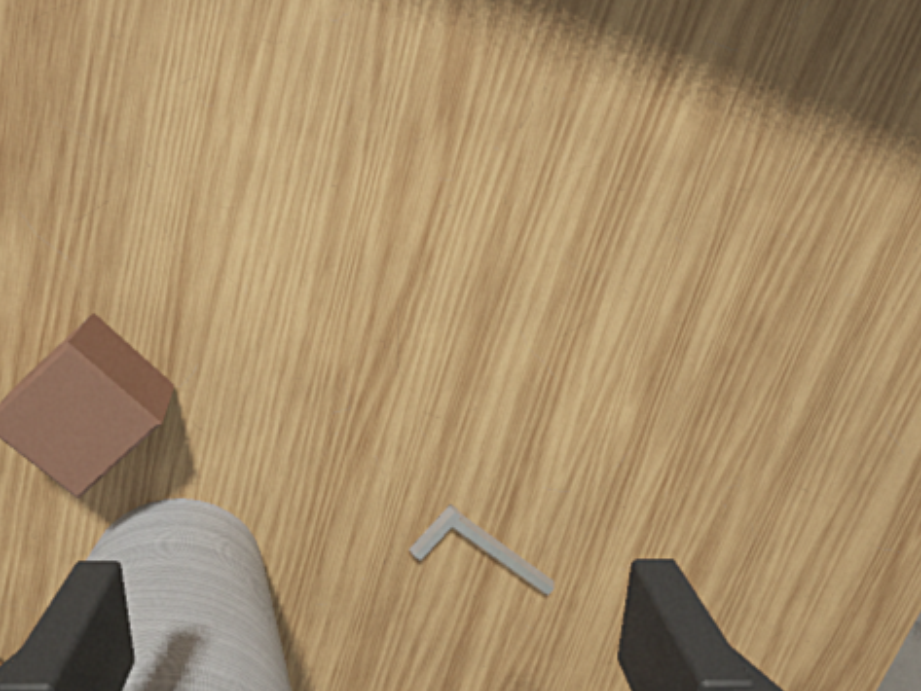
1. How much farther forward along the gripper's pointing direction is the cup at (195, 674) than the fingertips, in centimetres? Tell me briefly.
Close to 2.6 centimetres.
2. distance gripper fingertips→the block at (82, 407), in centimetres? Tell me briefly.
I'd put it at 11.8 centimetres.
3. Tell me whether the hex key at (483, 544) sits left of the fingers.
no
4. For alignment with the cup at (195, 674), what lateral step should the arm take, in centimetres? Tell me briefly.
For the cup at (195, 674): 4.2 centimetres to the left.
5. Which side would I find pixel (559, 113) on relative to my fingers, left or right? Tell me briefly.
Hmm, right.
6. State the distance between the gripper fingertips and pixel (581, 4). Report lengths in centimetres. Tell me briefly.
Approximately 19.4 centimetres.
7. How far is the cup at (195, 674) from the tool's pointing line, up or down, in the wrist camera image, in centimetres? Tell me briefly.
Estimate: 3.9 centimetres down.
